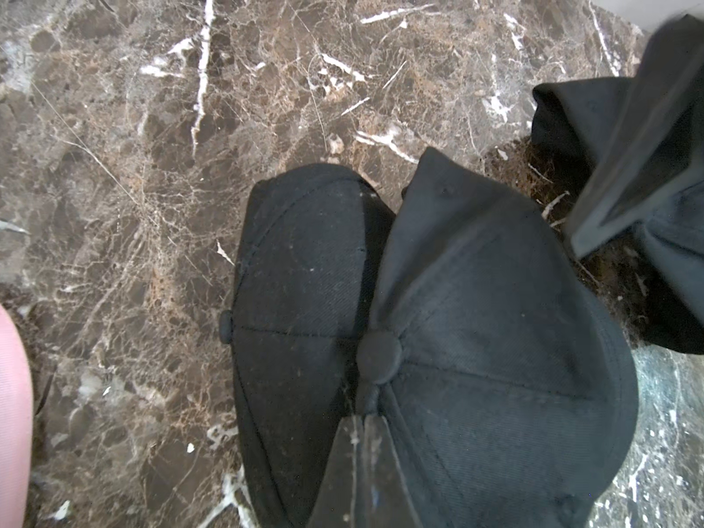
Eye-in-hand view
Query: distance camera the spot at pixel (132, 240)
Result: I'd say 7.2 inches.
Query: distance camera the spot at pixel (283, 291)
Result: I'd say 4.6 inches.
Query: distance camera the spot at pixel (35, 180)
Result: I'd say 7.1 inches.
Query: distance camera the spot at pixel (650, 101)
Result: I'd say 4.1 inches.
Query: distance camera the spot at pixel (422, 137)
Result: I'd say 9.6 inches.
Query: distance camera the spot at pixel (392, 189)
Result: I'd say 8.8 inches.
